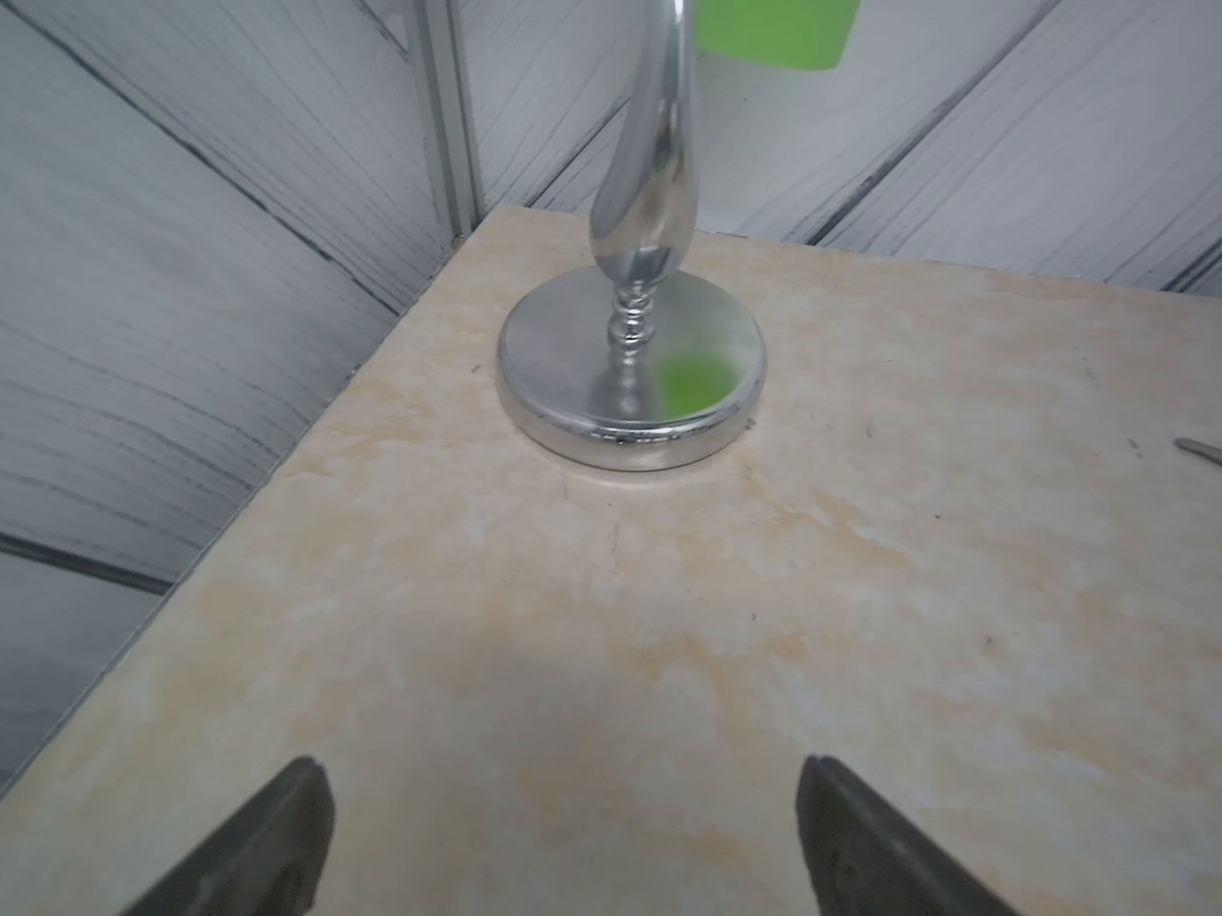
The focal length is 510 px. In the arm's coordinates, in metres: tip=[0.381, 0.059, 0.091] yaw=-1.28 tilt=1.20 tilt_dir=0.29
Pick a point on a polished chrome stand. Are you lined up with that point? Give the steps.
Polished chrome stand: at (636, 389)
Going straight down, the gripper lands at: (552, 847)
Error right in the picture ≈ 0.041 m
Error up in the picture ≈ 0.164 m
Picture right, in the arm's axes = (cos(yaw), sin(yaw)) = (cos(-1.28), sin(-1.28)) = (0.287, -0.958)
Picture up, in the arm's axes = (-sin(yaw), cos(yaw)) = (0.958, 0.287)
Move = error right × picture right + error up × picture up = 0.041 × (0.287, -0.958) + 0.164 × (0.958, 0.287) = (0.169, 0.008) m
New position = tip + move = (0.381, 0.059) + (0.169, 0.008) = (0.550, 0.067) m
Length of the move = √(0.169² + 0.008²) = 0.169 m
Lined up (within 0.02 m)? 0.169 ≥ 0.02, so no
